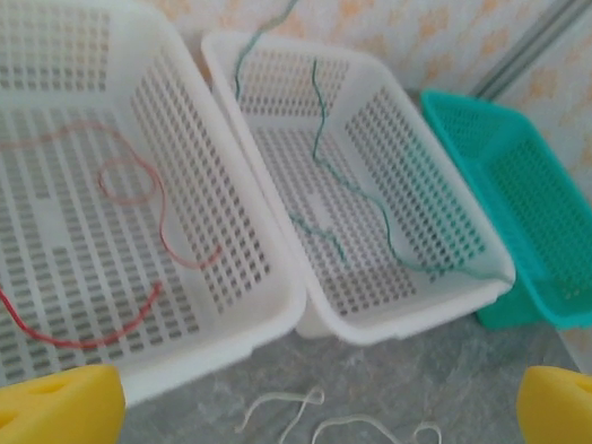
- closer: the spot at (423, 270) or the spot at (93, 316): The spot at (93, 316)
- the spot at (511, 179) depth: 72 centimetres
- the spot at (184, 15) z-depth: 47 centimetres
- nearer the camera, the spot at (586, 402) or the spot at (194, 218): The spot at (586, 402)
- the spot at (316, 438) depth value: 38 centimetres
